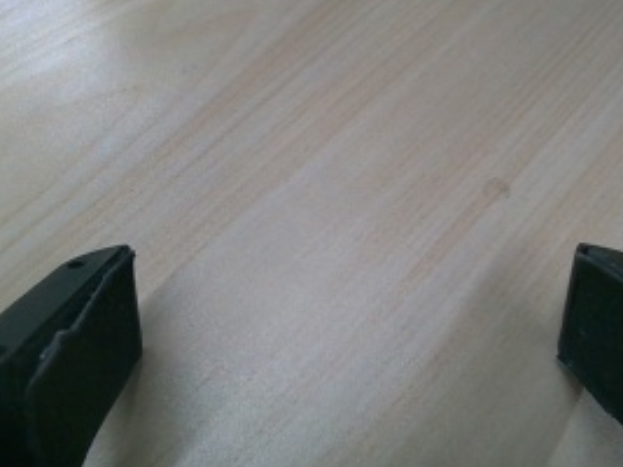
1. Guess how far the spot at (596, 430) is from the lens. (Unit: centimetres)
It's about 9.5 cm away.
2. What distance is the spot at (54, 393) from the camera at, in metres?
About 0.063 m from the camera.
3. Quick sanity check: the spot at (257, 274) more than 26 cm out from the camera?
No
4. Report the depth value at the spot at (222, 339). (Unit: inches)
4.0 in, roughly.
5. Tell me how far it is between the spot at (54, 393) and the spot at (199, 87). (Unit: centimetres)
Roughly 9.3 cm in a straight line.
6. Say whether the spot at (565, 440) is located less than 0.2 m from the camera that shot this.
Yes
